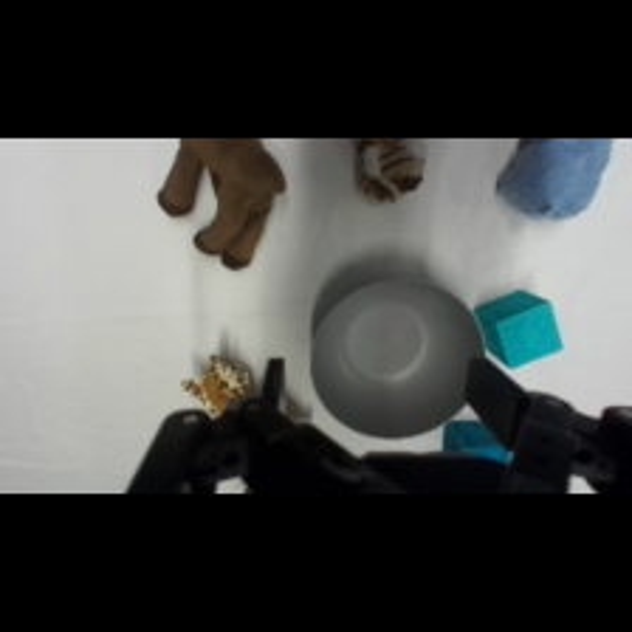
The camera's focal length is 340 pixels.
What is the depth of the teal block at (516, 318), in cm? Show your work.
Real size: about 7.2 cm
Edges: (508, 294), (529, 358)
Apparent size = sqrt((529 - 508)^2 + (358 - 294)^2) = 67 px
Distance = focal length * real size / apparent size = 340 * 7.2 / 67 = 36.5 cm
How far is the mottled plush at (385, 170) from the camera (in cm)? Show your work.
Real size: about 5.7 cm
Edges: (356, 170), (421, 170)
Apparent size = 421 - 356 = 65 px
Distance = focal length * real size / apparent size = 340 * 5.7 / 65 = 29.8 cm
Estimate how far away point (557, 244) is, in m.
0.366
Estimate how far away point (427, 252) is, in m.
0.370
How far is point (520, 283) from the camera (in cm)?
37.9
